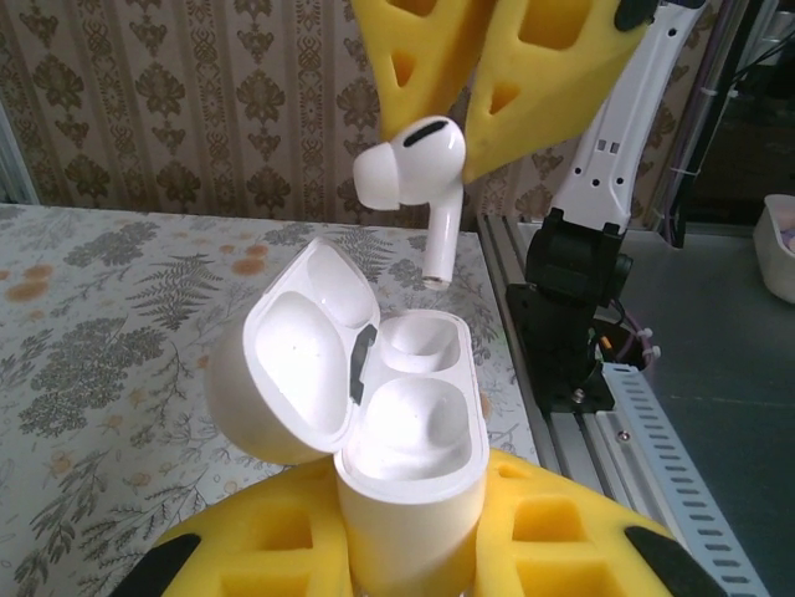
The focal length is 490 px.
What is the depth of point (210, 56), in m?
0.648
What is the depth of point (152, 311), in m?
0.519
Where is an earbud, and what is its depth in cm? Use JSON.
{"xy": [415, 168], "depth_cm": 8.9}
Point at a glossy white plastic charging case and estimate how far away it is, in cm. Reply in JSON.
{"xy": [313, 378], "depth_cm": 6.8}
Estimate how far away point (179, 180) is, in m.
0.749
